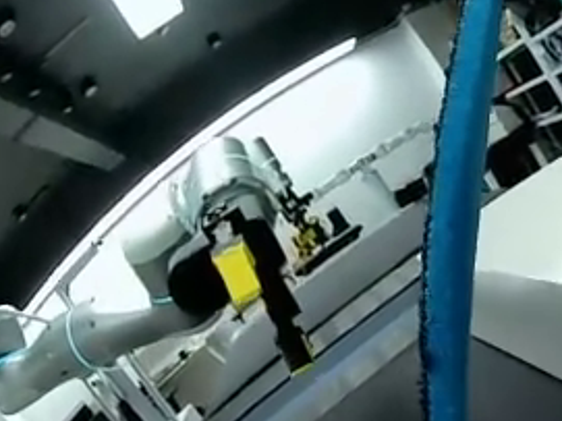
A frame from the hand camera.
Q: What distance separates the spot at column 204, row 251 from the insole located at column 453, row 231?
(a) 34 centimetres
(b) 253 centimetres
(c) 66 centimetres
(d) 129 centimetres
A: a
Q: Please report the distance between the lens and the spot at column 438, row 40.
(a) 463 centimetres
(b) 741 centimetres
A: a
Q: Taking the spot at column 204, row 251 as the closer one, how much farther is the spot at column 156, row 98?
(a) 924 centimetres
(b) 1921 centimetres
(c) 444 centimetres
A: c
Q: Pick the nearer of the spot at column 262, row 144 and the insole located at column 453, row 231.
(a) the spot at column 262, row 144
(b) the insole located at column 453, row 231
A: b
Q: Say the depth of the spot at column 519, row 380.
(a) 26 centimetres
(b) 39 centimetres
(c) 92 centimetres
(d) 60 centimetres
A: b
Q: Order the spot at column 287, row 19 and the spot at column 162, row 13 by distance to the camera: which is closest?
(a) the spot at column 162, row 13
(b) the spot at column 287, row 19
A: a
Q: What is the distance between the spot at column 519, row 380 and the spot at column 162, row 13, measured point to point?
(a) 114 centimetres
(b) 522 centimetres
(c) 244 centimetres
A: c
